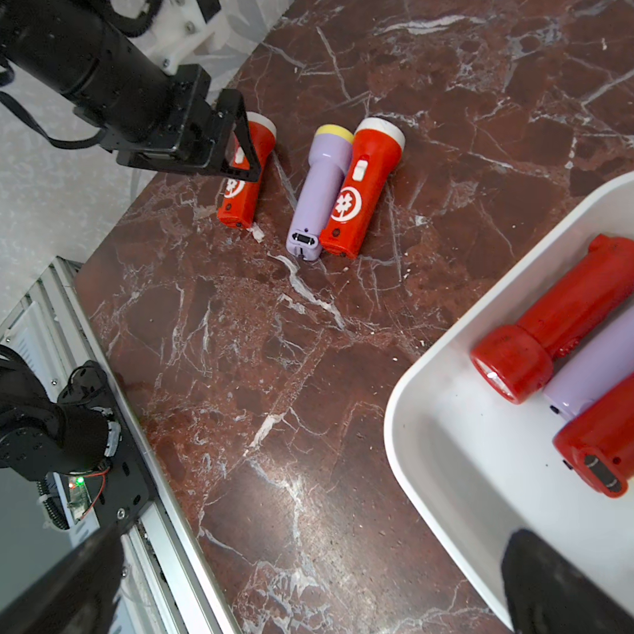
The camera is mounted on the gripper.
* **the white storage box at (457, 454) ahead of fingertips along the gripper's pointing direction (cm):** 15
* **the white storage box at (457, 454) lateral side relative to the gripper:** right
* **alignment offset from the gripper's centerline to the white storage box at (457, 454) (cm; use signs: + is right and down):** [11, 12]
